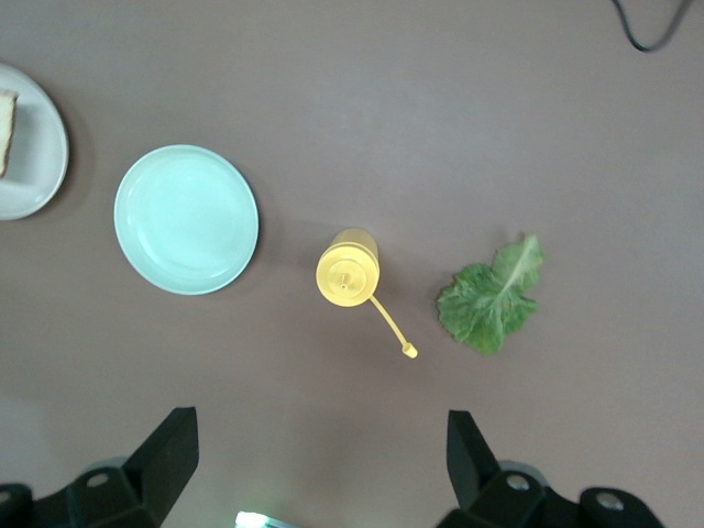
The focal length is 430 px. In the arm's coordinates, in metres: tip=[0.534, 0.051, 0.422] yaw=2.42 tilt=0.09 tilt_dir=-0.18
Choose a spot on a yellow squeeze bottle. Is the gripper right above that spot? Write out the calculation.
Yellow squeeze bottle: pixel (348, 268)
Where the gripper would land: (360, 285)
Gap right in the picture ≈ -0.012 m
Gap up in the picture ≈ 0.016 m
Picture right, in the arm's axes = (cos(yaw), sin(yaw)) = (cos(2.42), sin(2.42)) = (-0.751, 0.661)
Picture up, in the arm's axes = (-sin(yaw), cos(yaw)) = (-0.661, -0.751)
Move = gap right · picture right + gap up · picture up = -0.012 · (-0.751, 0.661) + 0.016 · (-0.661, -0.751) = (-0.002, -0.020) m
Target = tip + move = (0.534, 0.051) + (-0.002, -0.020) = (0.532, 0.031) m
Distance to move = √((-0.002)² + (-0.020)²) = 0.02010 m
Lined up (within 0.02 m)? 0.02010 ≥ 0.02, so no
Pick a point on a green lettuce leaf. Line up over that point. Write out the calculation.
Green lettuce leaf: pixel (482, 307)
Where the gripper would land: (360, 285)
Gap right in the picture ≈ 0.153 m
Gap up in the picture ≈ -0.062 m
Picture right, in the arm's axes = (cos(yaw), sin(yaw)) = (cos(2.42), sin(2.42)) = (-0.751, 0.661)
Picture up, in the arm's axes = (-sin(yaw), cos(yaw)) = (-0.661, -0.751)
Move = gap right · picture right + gap up · picture up = 0.153 · (-0.751, 0.661) + (-0.062) · (-0.661, -0.751) = (-0.074, 0.148) m
Target = tip + move = (0.534, 0.051) + (-0.074, 0.148) = (0.460, 0.199) m
Distance to move = √((-0.074)² + 0.148²) = 0.165 m
Lined up before the move (within 0.02 m)? 0.165 ≥ 0.02, so no
